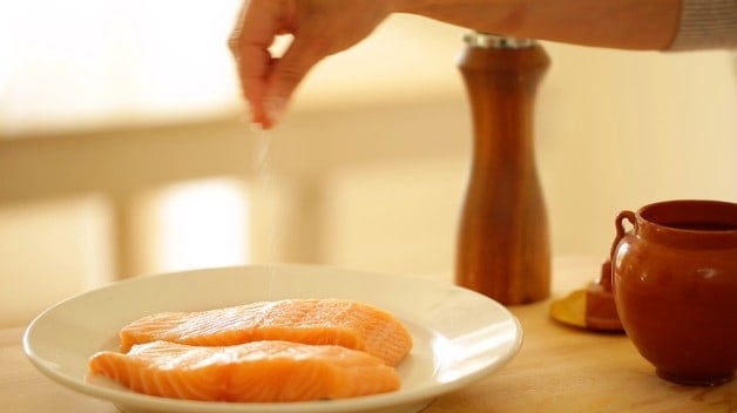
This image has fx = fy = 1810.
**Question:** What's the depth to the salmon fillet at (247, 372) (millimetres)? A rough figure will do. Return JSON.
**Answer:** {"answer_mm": 879}

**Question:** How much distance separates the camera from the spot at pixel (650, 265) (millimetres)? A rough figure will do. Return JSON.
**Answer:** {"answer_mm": 948}

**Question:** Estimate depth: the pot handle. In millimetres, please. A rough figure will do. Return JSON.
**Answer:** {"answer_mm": 990}

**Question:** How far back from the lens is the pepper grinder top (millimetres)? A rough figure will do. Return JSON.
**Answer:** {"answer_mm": 1115}

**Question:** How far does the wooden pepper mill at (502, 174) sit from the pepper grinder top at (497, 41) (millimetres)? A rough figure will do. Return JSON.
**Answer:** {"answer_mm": 82}

